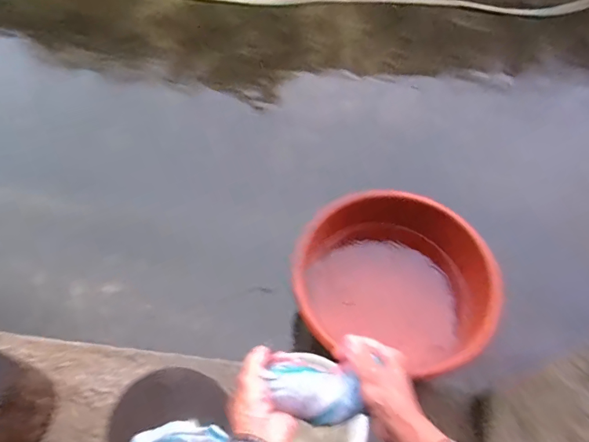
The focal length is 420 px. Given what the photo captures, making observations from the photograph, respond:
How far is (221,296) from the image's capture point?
2.762m

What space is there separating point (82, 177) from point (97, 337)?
4.368ft

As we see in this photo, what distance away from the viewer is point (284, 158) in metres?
2.603

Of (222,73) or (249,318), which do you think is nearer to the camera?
(222,73)

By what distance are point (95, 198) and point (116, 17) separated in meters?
1.035

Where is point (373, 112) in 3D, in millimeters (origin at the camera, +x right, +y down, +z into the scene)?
(433, -596, 2335)

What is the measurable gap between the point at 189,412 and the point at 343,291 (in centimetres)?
51.3

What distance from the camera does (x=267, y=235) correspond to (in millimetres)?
2766

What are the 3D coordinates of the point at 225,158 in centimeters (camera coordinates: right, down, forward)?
(-42.6, -38.7, 260.5)

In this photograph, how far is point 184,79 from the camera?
2420 mm

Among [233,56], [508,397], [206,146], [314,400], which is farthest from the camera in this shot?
[206,146]

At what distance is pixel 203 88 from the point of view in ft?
7.949

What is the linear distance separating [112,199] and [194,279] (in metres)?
0.696

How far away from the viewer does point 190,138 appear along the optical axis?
2.548 metres

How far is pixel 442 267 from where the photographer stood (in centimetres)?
130.3

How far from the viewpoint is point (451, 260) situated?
1249 millimetres

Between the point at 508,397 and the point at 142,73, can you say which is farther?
the point at 142,73

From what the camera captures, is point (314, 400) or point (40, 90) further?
point (40, 90)

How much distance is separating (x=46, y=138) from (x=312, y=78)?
4.897ft

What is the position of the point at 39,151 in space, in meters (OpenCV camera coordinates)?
(-1.402, -0.384, 2.324)

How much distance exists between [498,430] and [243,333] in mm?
1959

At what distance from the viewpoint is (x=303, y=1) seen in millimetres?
2391

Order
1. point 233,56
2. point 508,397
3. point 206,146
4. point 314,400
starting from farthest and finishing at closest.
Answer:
point 206,146, point 233,56, point 508,397, point 314,400
